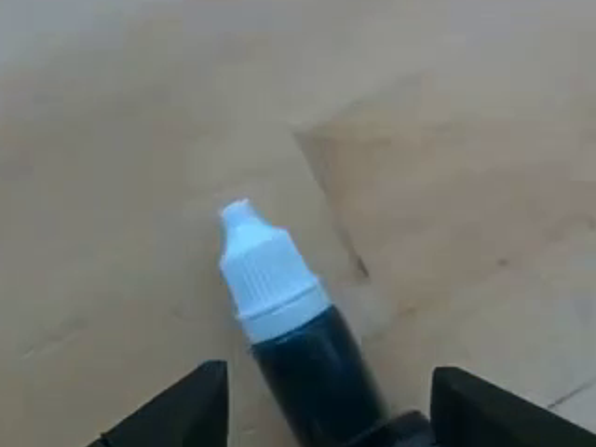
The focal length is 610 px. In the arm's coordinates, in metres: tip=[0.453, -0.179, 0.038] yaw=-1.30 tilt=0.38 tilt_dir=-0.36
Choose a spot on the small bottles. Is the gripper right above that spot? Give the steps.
Small bottles: pixel (300, 325)
Where the gripper would land: (330, 386)
Error right in the picture ≈ -0.006 m
Error up in the picture ≈ 0.011 m
Picture right, in the arm's axes = (cos(yaw), sin(yaw)) = (cos(-1.30), sin(-1.30)) = (0.267, -0.964)
Picture up, in the arm's axes = (-sin(yaw), cos(yaw)) = (0.964, 0.267)
Move = error right × picture right + error up × picture up = -0.006 × (0.267, -0.964) + 0.011 × (0.964, 0.267) = (0.009, 0.009) m
Target = tip + move = (0.453, -0.179) + (0.009, 0.009) = (0.462, -0.170) m
Distance to move = √(0.009² + 0.009²) = 0.013 m
Lined up (within 0.02 m)? 0.013 < 0.02, so yes
